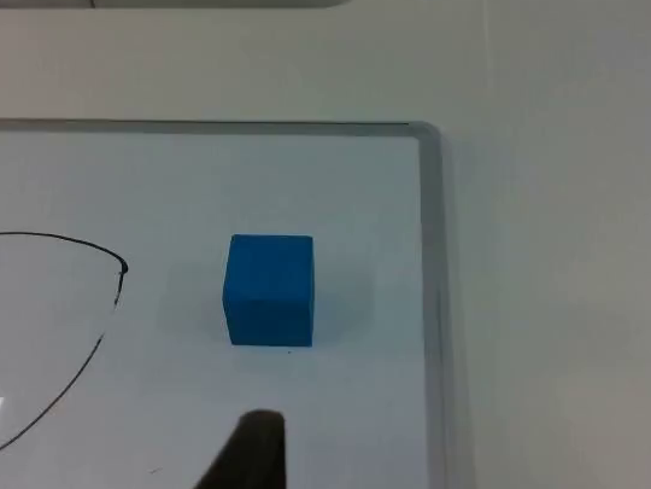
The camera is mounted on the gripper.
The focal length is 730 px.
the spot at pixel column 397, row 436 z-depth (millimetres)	408
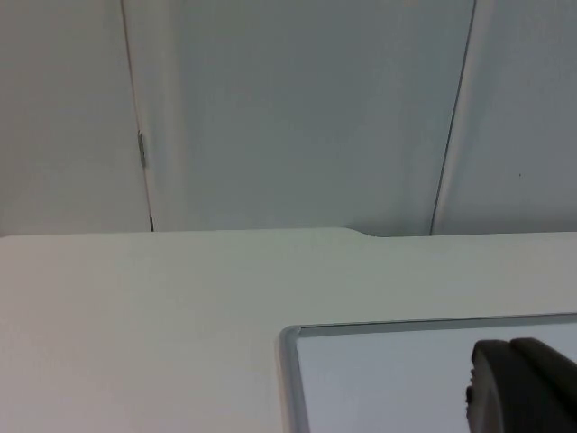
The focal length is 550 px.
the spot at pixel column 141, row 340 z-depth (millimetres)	574
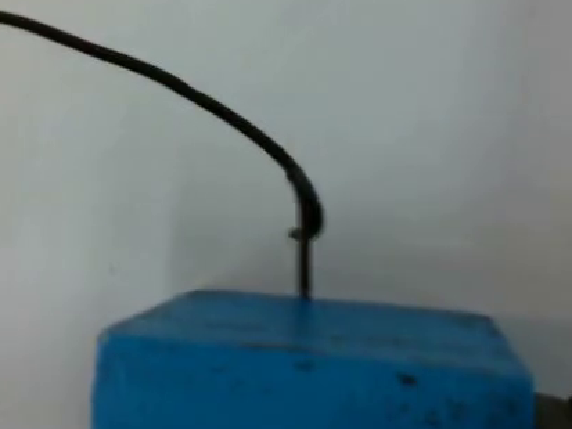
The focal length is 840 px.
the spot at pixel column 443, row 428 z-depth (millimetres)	94
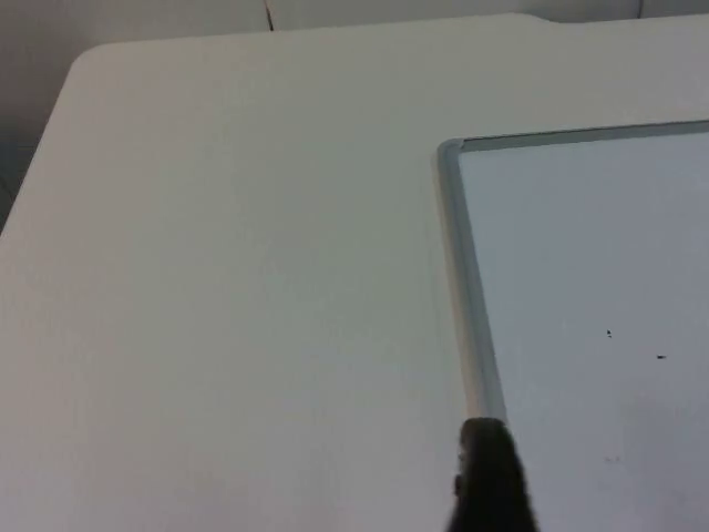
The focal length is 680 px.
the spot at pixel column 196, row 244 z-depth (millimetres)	534
